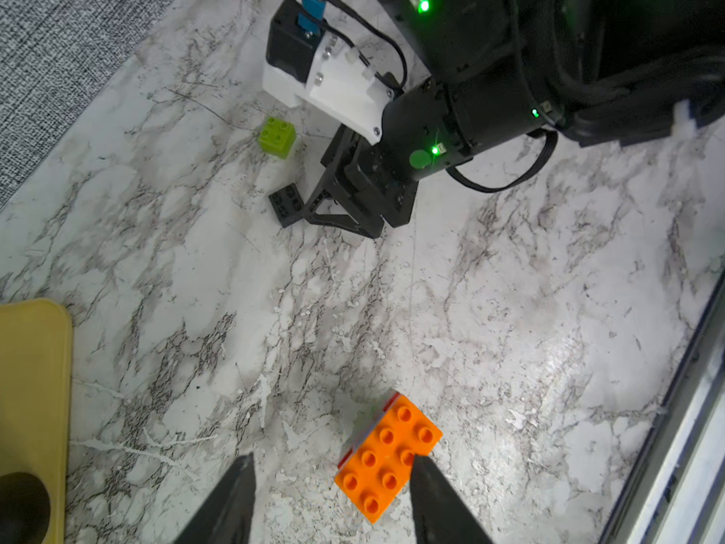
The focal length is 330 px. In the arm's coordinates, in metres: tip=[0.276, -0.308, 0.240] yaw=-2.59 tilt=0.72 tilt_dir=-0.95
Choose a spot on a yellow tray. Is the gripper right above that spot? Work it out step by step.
Yellow tray: at (7, 425)
Where the gripper would land: (342, 403)
Gap right in the picture ≈ -0.331 m
Gap up in the picture ≈ -0.019 m
Picture right, in the arm's axes = (cos(yaw), sin(yaw)) = (cos(-2.59), sin(-2.59)) = (-0.852, -0.524)
Picture up, in the arm's axes = (-sin(yaw), cos(yaw)) = (0.524, -0.852)
Move = gap right × picture right + gap up × picture up = -0.331 × (-0.852, -0.524) + (-0.019) × (0.524, -0.852) = (0.272, 0.190) m
New position = tip + move = (0.276, -0.308) + (0.272, 0.190) = (0.548, -0.118) m
Distance to move = √(0.272² + 0.190²) = 0.332 m
Lined up (within 0.02 m)? 0.332 ≥ 0.02, so no
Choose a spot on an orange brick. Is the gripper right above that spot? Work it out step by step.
Orange brick: at (373, 474)
Where the gripper would land: (342, 403)
Gap right in the picture ≈ 0.020 m
Gap up in the picture ≈ -0.027 m
Picture right, in the arm's axes = (cos(yaw), sin(yaw)) = (cos(-2.59), sin(-2.59)) = (-0.852, -0.524)
Picture up, in the arm's axes = (-sin(yaw), cos(yaw)) = (0.524, -0.852)
Move = gap right × picture right + gap up × picture up = 0.020 × (-0.852, -0.524) + (-0.027) × (0.524, -0.852) = (-0.031, 0.013) m
New position = tip + move = (0.276, -0.308) + (-0.031, 0.013) = (0.245, -0.295) m
Distance to move = √((-0.031)² + 0.013²) = 0.034 m
Lined up (within 0.02 m)? 0.034 ≥ 0.02, so no
